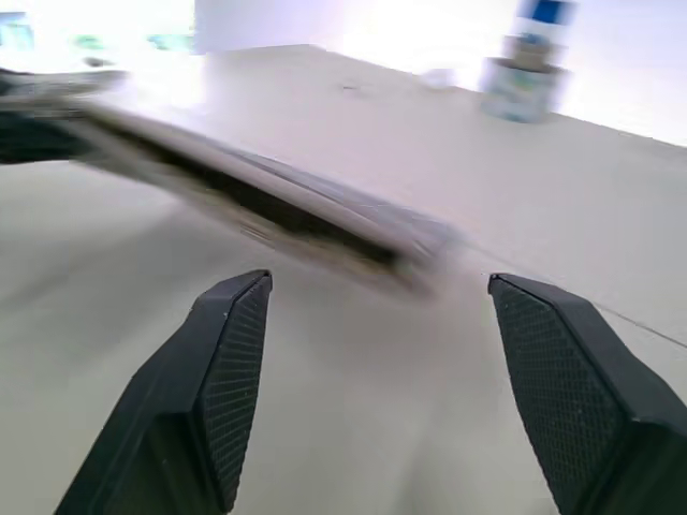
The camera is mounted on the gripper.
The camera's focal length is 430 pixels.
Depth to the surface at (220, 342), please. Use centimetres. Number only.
7
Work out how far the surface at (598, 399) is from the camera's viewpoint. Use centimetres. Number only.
6
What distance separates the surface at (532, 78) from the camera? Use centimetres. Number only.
50
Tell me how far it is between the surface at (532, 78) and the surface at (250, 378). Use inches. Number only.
21
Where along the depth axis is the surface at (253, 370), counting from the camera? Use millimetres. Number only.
83
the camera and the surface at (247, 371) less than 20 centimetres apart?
yes
